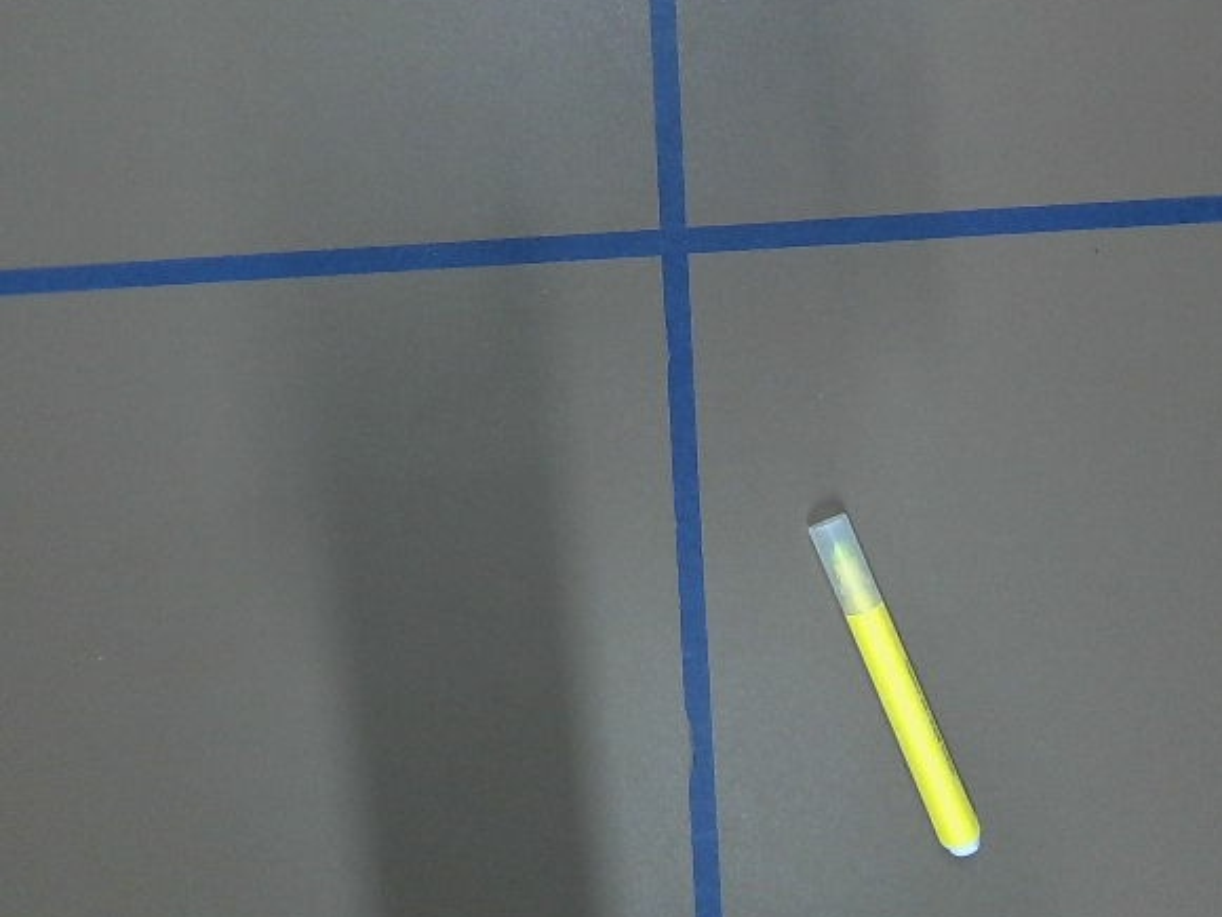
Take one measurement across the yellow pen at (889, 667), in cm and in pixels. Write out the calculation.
Actual span ≈ 13.9 cm
Edges: (827, 518), (968, 855)
Span in pixels = sqrt((968 - 827)^2 + (855 - 518)^2) = 365 px
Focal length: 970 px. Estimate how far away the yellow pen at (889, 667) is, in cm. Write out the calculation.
Distance from the camera = focal length * actual span / span in pixels = 970 * 13.9 / 365 = 36.9 cm
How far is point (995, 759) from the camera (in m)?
0.37
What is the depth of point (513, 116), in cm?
37.5
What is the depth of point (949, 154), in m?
0.37
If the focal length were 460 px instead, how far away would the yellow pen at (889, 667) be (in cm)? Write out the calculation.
Distance from the camera = focal length * actual span / span in pixels = 460 * 13.9 / 365 = 17.5 cm
